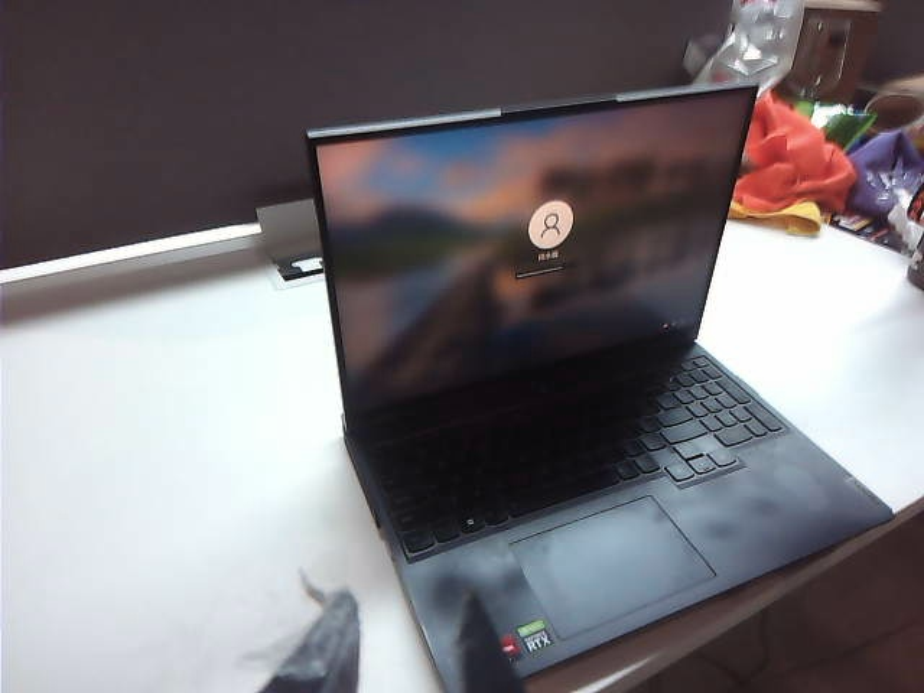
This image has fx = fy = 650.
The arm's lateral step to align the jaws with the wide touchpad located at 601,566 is 0.09 meters right.
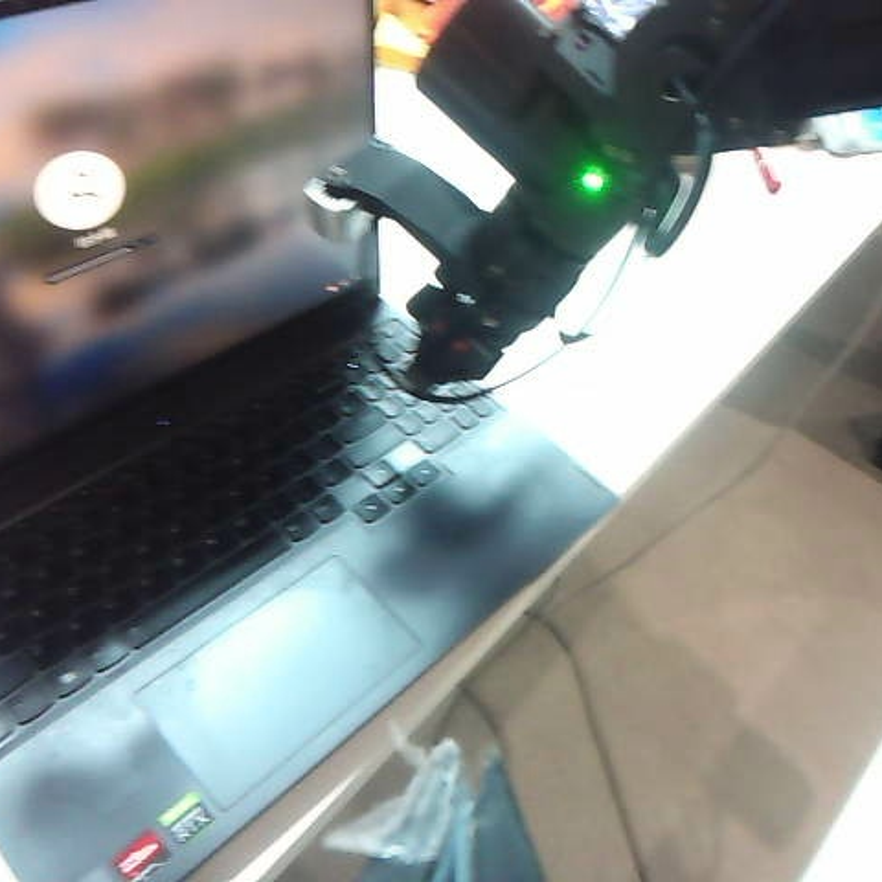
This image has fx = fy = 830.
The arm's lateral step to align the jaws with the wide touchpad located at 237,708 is 0.15 meters left.
